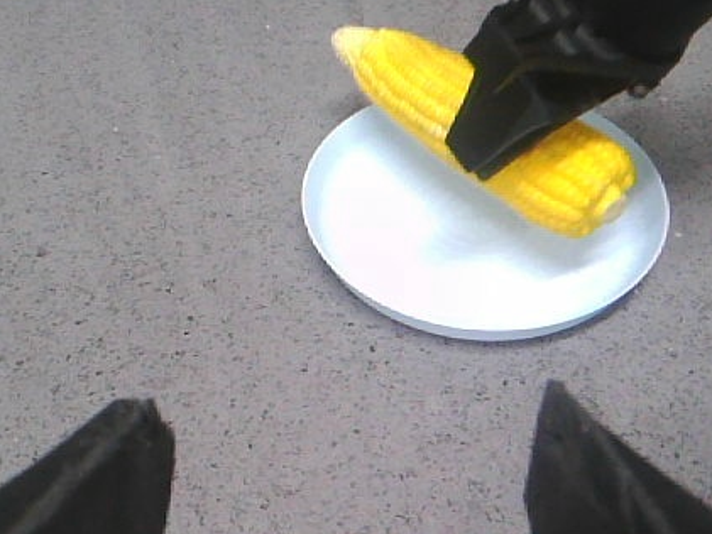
The point at (x=401, y=355) lies at roughly 38 cm from the camera.
Looking at the point at (x=134, y=257) and the point at (x=665, y=414), the one further back is the point at (x=134, y=257).
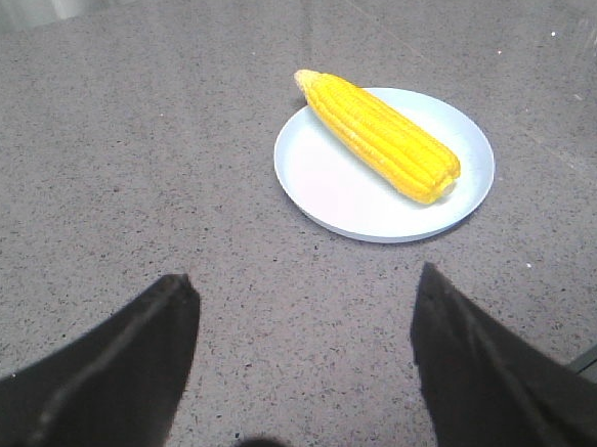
The point at (x=292, y=426) lies at roughly 30 cm from the camera.
Looking at the point at (x=371, y=76) and the point at (x=173, y=270), the one further back is the point at (x=371, y=76).
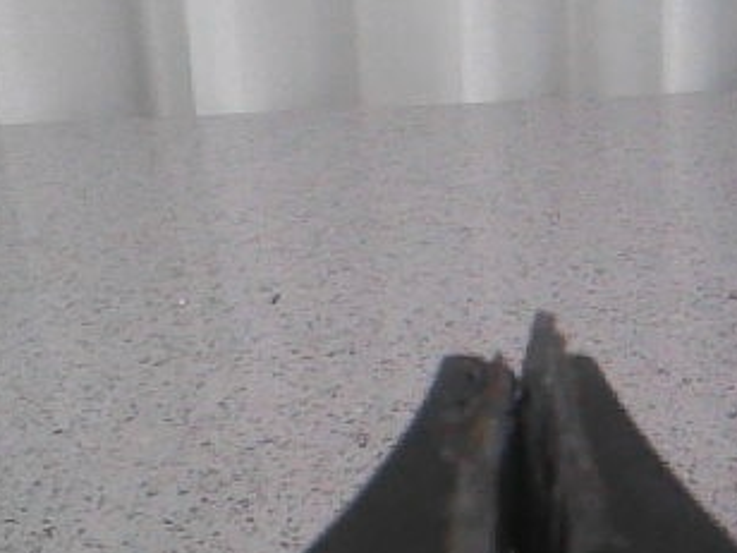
The point at (x=661, y=39) lies at roughly 72 cm from the camera.
Looking at the point at (x=726, y=436) and the point at (x=510, y=44), the one further back is the point at (x=510, y=44).
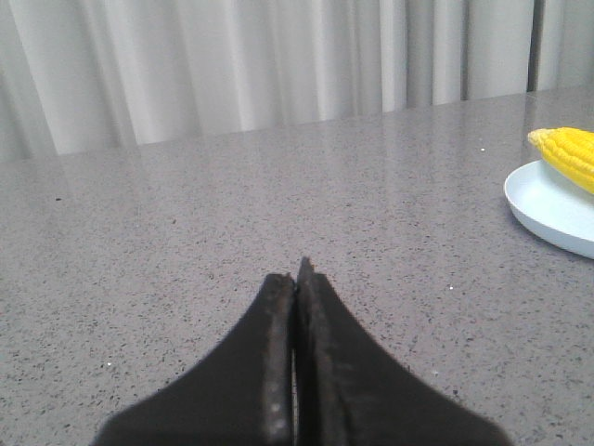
The point at (x=316, y=126) lies at roughly 72 cm from the camera.
Looking at the point at (x=65, y=36) and the point at (x=447, y=406), the one further back is the point at (x=65, y=36).
